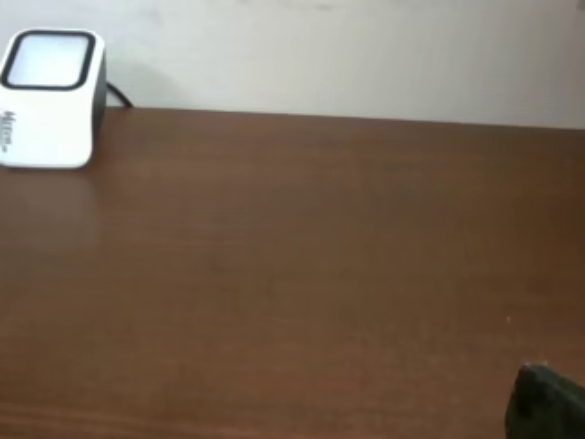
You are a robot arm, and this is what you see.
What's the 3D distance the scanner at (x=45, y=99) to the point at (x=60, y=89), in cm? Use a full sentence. The vector from the scanner at (x=45, y=99) to the point at (x=60, y=89) has a length of 1.7 cm.
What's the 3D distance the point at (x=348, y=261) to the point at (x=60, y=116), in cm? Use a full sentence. The vector from the point at (x=348, y=261) to the point at (x=60, y=116) has a length of 25.9 cm.
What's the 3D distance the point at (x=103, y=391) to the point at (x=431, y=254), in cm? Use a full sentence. The vector from the point at (x=103, y=391) to the point at (x=431, y=254) has a length of 24.6 cm.
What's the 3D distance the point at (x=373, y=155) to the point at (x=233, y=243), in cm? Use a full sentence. The vector from the point at (x=373, y=155) to the point at (x=233, y=243) has a length of 19.9 cm.
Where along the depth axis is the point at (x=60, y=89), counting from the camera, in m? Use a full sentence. The point at (x=60, y=89) sits 0.466 m from the camera.
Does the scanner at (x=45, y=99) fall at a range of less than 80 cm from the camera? Yes.
